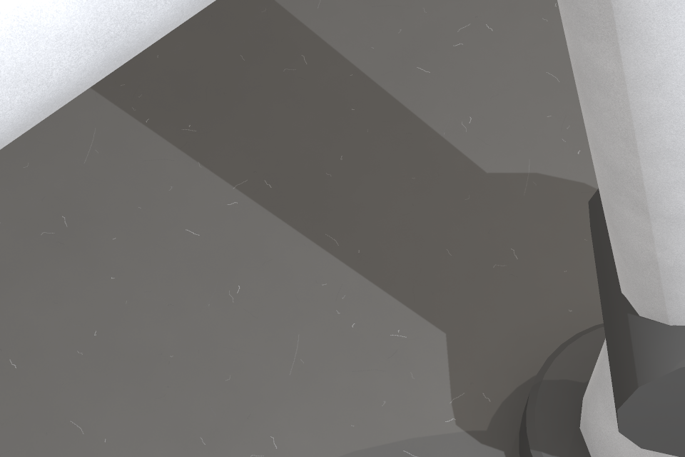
- Need depth of point (351, 400) from the camera.
[A] 0.940 m [B] 0.528 m [C] 0.297 m
- A
- How far is point (277, 15) from where the picture was taken?
[A] 0.575 m [B] 2.025 m [C] 1.079 m [D] 3.801 m
- C
- Could you tell me how far apart point (111, 249) and point (351, 400) really are?
[A] 0.062 m [B] 0.101 m [C] 0.163 m [D] 0.263 m
- C
